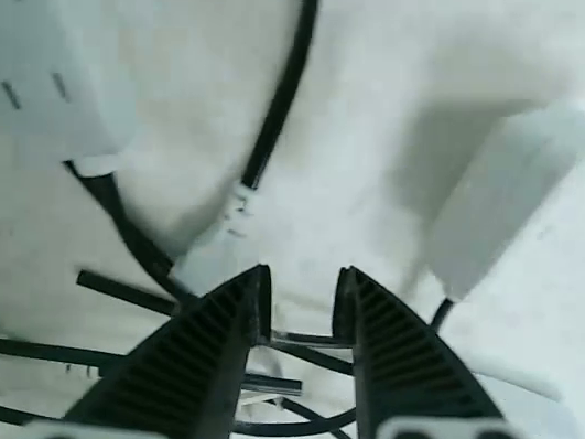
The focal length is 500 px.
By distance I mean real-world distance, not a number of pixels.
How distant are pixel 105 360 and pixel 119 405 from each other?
101 mm

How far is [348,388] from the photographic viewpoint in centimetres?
20.0

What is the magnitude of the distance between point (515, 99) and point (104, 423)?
0.386ft

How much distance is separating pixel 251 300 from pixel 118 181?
6.0cm

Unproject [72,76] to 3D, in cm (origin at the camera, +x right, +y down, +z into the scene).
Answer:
(-4.8, -3.1, 10.9)

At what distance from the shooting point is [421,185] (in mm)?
145

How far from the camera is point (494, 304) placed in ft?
0.554

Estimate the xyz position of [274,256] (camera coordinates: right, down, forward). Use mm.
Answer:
(-6, 12, 163)

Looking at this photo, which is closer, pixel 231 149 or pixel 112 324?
pixel 231 149

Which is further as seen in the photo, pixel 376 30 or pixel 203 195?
pixel 203 195

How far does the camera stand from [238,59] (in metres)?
0.127

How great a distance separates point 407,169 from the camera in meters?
0.142

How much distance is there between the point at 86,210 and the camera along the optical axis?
6.17 inches

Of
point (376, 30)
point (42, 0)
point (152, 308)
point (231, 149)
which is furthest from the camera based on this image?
point (152, 308)

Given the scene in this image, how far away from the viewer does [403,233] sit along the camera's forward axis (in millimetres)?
155

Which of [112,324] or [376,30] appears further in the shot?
[112,324]

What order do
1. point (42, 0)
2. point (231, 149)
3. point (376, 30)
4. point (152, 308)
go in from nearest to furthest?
point (42, 0) → point (376, 30) → point (231, 149) → point (152, 308)

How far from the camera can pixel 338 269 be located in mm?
164

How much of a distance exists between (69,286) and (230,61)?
10.2 cm

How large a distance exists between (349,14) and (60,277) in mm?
129

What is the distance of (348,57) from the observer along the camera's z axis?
0.125 m

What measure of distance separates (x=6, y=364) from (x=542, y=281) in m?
0.193

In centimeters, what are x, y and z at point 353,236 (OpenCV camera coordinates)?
(1.9, 0.5, 15.6)
